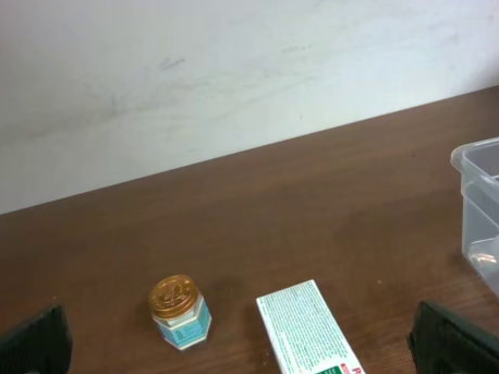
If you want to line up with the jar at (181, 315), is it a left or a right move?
left

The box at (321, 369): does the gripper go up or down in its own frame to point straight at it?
down

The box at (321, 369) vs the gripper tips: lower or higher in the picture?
lower

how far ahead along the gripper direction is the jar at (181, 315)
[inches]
5.4 in

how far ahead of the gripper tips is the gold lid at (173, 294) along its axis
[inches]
5.9 in

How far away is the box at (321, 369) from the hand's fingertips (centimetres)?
15.4 cm

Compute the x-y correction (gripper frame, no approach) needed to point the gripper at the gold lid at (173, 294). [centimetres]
left by 5.6 cm and down by 12.2 cm

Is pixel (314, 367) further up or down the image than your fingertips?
down

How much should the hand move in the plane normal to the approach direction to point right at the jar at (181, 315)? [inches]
left by 1.9 in and down by 5.2 in

